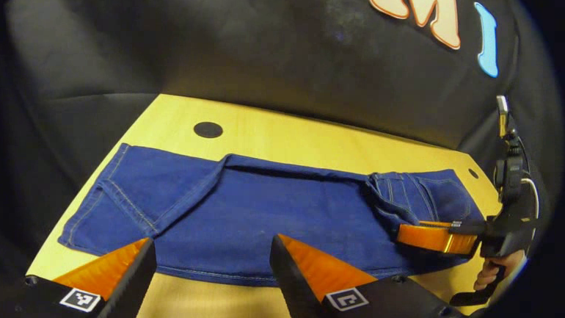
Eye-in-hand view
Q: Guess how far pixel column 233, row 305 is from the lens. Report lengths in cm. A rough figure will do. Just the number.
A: 18
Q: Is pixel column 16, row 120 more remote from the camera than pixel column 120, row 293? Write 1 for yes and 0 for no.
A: 1
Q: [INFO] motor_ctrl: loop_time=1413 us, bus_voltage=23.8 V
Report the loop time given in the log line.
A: 1413 us
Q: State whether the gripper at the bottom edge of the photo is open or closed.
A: It is open.
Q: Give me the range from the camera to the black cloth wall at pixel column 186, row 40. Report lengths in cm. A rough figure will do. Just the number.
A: 38
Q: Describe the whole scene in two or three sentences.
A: A blue denim garment with pale stitching lies folded on a light yellow wooden surface, with black fabric behind it. Two orange and black gripper fingers with printed markers reach in from the bottom edge, and another orange-tipped gripper device touches the denim at the right, with part of a hand below it. A few colourful letter-like shapes are visible at the top right.
